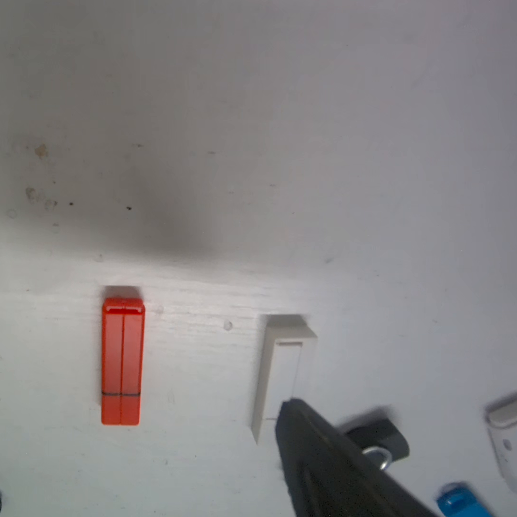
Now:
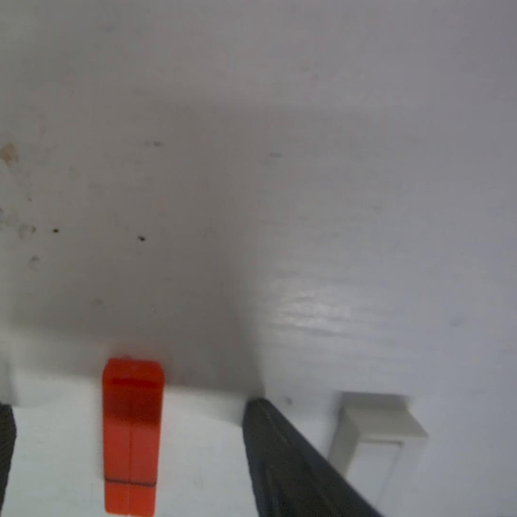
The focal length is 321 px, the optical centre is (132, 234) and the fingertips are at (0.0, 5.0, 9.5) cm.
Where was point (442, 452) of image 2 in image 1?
[327, 350]
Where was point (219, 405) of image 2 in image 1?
[184, 329]
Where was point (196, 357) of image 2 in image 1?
[168, 293]
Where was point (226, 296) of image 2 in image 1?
[186, 248]
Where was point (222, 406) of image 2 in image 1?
[186, 330]
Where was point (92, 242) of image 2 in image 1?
[96, 211]
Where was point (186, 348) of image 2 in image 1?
[161, 287]
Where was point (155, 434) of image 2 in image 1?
[140, 354]
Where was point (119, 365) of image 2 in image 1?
[114, 301]
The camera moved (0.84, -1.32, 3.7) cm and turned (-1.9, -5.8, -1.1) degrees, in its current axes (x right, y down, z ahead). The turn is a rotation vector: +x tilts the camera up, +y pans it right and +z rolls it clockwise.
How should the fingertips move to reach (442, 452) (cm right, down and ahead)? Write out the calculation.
Same point in image 1: (327, 350)
Lens distortion: small
With the camera's turn undone = (327, 350) rotated by (1.9, 5.8, 1.1) degrees = (369, 350)
Shift in y = 350 - 452 = -102 px
Pixels from centre = 350 - 234 = 116 px
Depth = (focal length · move down - pixels from centre · move ahead) / shift = (321 · (-1.32) - 116 · 3.7) / (-102) = (-423.72 - 429.2) / (-102) = -852.92 / (-102) = 8.4 cm
Right of the camera ≈ 8.1 cm
Down from the camera ≈ 5.3 cm
From the fingertips = (right, down, depth) - fingertips = (8.1, 5.3, 8.4) - (0.0, 5.0, 9.5) = (8.1, 0.3, -1.1) cm
Between the fingers? no
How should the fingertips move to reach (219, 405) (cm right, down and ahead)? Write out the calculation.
Same point in image 1: (184, 329)
Lens distortion: small
With the camera's turn undone = (184, 329) rotated by (1.9, 5.8, 1.1) degrees = (216, 321)
Shift in y = 321 - 405 = -84 px
Pixels from centre = 321 - 234 = 87 px
Depth = (focal length · move down - pixels from centre · move ahead) / shift = (321 · (-1.32) - 87 · 3.7) / (-84) = (-423.72 - 321.9) / (-84) = -745.62 / (-84) = 8.9 cm
Right of the camera ≈ 2.4 cm
Down from the camera ≈ 4.4 cm
From the fingertips = (right, down, depth) - fingertips = (2.4, 4.4, 8.9) - (0.0, 5.0, 9.5) = (2.4, -0.6, -0.6) cm
Between the fingers? maybe
